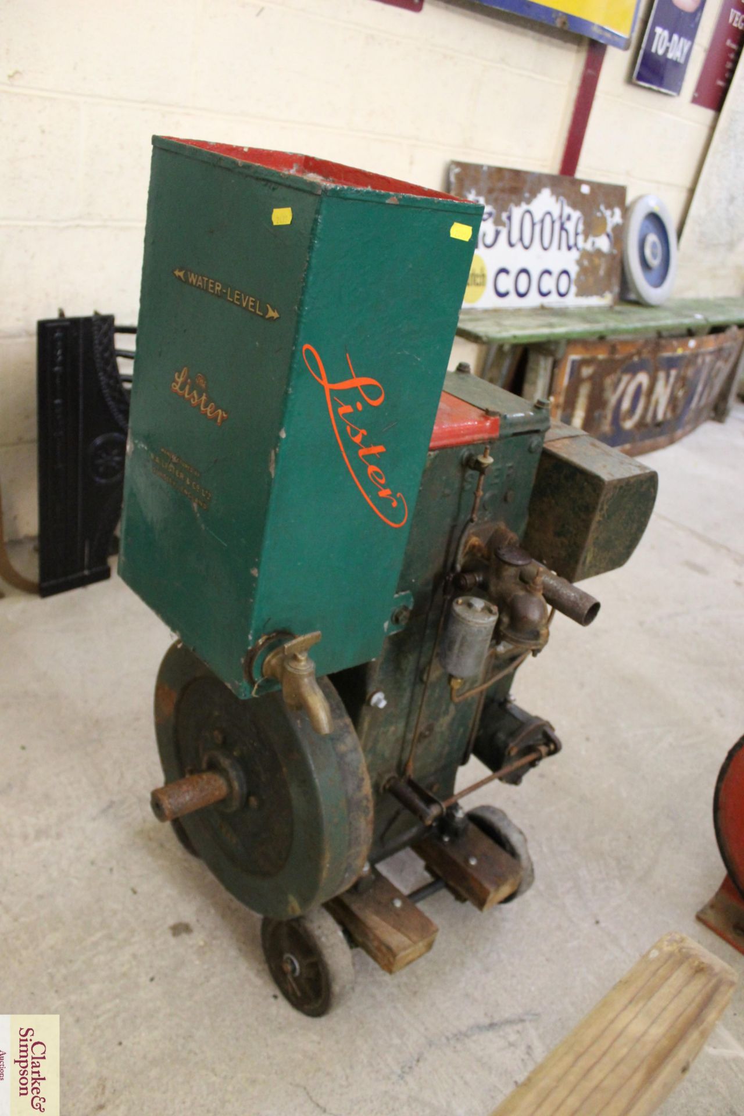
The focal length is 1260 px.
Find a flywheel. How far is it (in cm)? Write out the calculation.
Location: (271, 786)
Endpoints: (168, 652), (340, 891)
Span in the image = sqrt((340 - 168)**2 + (891 - 652)**2) = 294 px
Real span ~ 38.3 cm
Depth = focal length * real span / span in the image = 1260 * 38.3 / 294 = 164.1 cm
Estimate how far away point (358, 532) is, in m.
1.468
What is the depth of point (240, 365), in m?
1.363
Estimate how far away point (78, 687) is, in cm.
226.5
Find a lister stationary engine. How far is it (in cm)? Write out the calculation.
Location: (340, 553)
Endpoints: (300, 157), (387, 968)
Span in the image = sqrt((387 - 300)**2 + (968 - 157)**2) = 816 px
Real span ~ 100.0 cm
Depth = focal length * real span / span in the image = 1260 * 100.0 / 816 = 154.4 cm
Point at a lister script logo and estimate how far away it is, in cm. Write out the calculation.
Location: (360, 454)
Endpoints: (311, 345), (394, 526)
Span in the image = sqrt((394 - 311)**2 + (526 - 345)**2) = 199 px
Real span ~ 22.0 cm
Depth = focal length * real span / span in the image = 1260 * 22.0 / 199 = 139.3 cm
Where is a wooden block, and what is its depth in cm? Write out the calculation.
Location: (385, 923)
Endpoints: (343, 894), (427, 952)
Span in the image = sqrt((427 - 343)**2 + (952 - 894)**2) = 102 px
Real span ~ 14.2 cm
Depth = focal length * real span / span in the image = 1260 * 14.2 / 102 = 175.4 cm
